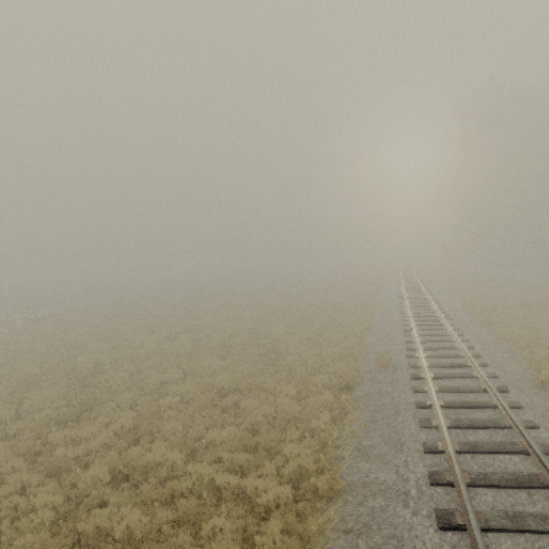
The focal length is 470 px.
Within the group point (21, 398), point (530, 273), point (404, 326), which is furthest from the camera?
point (530, 273)

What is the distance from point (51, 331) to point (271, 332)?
14.6 m

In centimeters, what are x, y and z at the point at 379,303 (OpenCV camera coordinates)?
(710, 204, 3043)

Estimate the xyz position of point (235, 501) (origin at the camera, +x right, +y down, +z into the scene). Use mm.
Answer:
(-697, 4223, 8420)

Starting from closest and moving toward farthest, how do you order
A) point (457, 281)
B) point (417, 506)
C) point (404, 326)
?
point (417, 506) < point (404, 326) < point (457, 281)

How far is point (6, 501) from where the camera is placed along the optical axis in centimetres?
891

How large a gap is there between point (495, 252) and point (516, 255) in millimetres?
4483

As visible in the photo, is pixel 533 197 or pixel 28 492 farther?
pixel 533 197

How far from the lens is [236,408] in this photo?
1392 cm

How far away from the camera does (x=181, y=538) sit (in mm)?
7184

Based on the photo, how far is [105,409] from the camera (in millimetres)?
13861

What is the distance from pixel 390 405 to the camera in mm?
11753

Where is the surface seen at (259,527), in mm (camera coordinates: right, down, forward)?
(-216, 4167, 7384)

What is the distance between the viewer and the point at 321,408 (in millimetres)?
12532

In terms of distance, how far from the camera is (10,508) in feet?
29.2

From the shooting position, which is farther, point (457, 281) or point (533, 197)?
point (457, 281)

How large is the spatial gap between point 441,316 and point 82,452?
17105mm

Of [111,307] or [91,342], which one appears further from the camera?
[111,307]

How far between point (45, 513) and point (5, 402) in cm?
803

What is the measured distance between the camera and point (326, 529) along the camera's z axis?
711 cm
